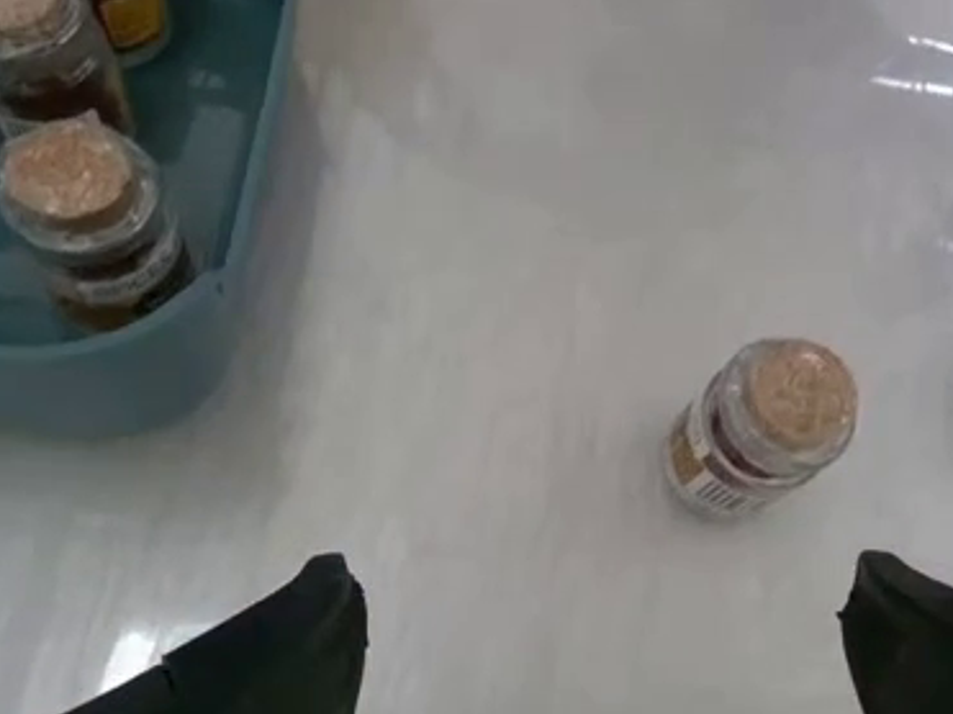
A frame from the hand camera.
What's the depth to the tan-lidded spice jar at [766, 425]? 215 millimeters.
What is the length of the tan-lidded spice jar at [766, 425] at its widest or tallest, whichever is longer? 62 millimeters.
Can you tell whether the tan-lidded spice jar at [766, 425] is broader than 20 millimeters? Yes.
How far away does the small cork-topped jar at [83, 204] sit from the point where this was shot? 194 millimeters.
